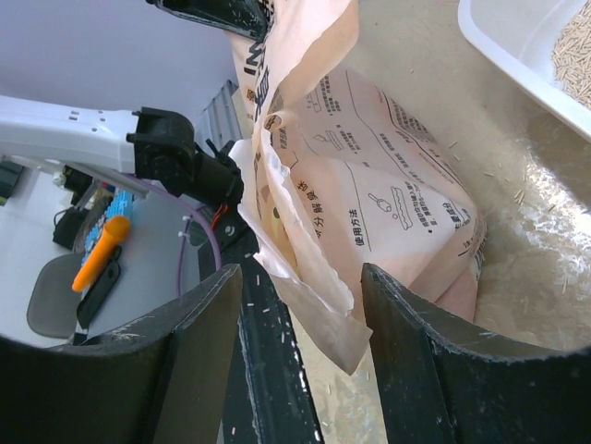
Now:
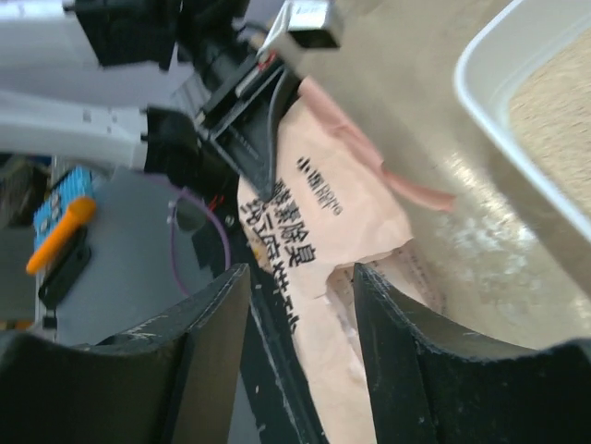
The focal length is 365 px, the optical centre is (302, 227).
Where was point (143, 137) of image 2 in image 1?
[129, 137]
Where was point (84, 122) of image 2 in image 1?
[69, 120]
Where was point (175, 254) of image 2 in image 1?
[183, 270]
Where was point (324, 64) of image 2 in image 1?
hidden
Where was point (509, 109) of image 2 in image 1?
[554, 55]
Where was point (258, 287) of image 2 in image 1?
[250, 305]
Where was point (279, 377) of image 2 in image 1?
[257, 417]
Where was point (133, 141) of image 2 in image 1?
[118, 141]
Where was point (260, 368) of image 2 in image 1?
[240, 403]
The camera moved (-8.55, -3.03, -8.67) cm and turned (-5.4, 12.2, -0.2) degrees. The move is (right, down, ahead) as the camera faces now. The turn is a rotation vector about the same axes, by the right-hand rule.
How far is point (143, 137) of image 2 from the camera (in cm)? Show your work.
Same point in image 1: (129, 137)
Lens distortion: small
With the camera's turn undone = (129, 137) rotated by (5.4, -12.2, 0.2) degrees = (14, 83)
Shift in x = 14 - 143 = -129 px
Pixels from centre = 14 - 302 = -288 px
Depth = (focal length · move right - pixels from centre · move ahead) / shift = (365 · (-8.55) - (-288) · (-8.67)) / (-129) = (-3120.75 - 2496.96) / (-129) = -5617.71 / (-129) = 43.5 cm
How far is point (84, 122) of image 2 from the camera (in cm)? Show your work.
Same point in image 1: (69, 120)
Lens distortion: small
With the camera's turn undone = (69, 120) rotated by (5.4, -12.2, 0.2) degrees = (-72, 55)
Shift in x = -72 - 84 = -156 px
Pixels from centre = -72 - 302 = -374 px
Depth = (focal length · move right - pixels from centre · move ahead) / shift = (365 · (-8.55) - (-374) · (-8.67)) / (-156) = (-3120.75 - 3242.58) / (-156) = -6363.33 / (-156) = 40.8 cm
